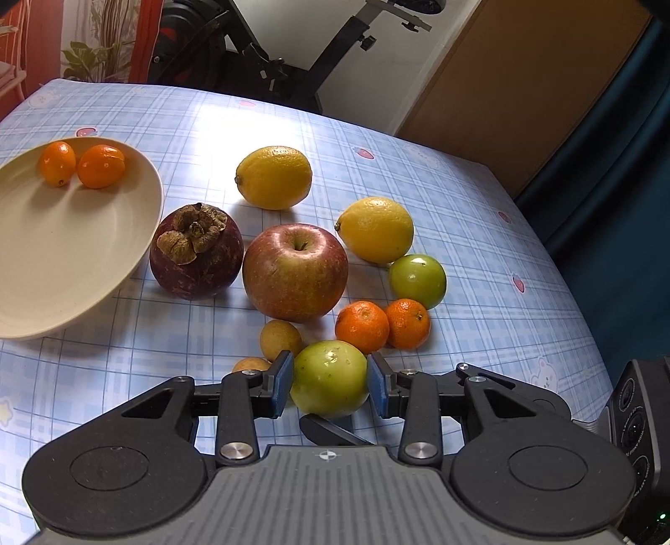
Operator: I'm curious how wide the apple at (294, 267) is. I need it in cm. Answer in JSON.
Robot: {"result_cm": 6.1}
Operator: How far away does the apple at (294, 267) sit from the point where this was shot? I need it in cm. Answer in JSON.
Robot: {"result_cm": 16.5}
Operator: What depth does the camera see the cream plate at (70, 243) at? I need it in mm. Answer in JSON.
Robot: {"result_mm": 166}
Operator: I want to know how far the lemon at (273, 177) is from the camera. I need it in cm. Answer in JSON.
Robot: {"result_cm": 22.5}
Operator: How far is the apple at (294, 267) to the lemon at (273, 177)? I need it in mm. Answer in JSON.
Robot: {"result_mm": 96}
